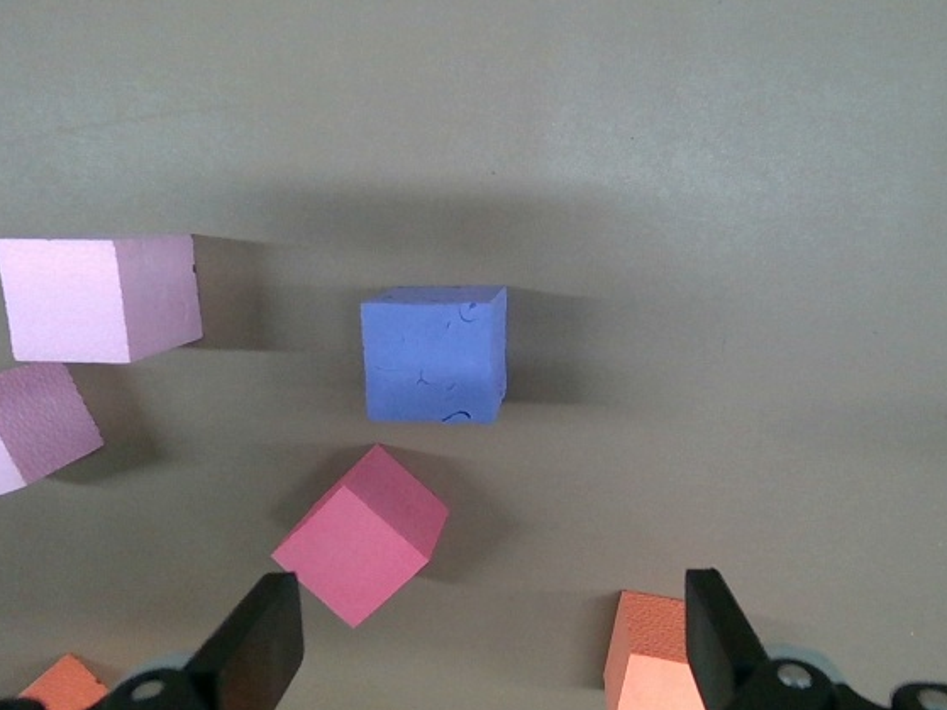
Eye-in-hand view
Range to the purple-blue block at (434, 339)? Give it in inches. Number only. 12.1
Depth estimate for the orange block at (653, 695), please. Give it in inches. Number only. 13.5
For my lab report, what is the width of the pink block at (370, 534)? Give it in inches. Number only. 3.2
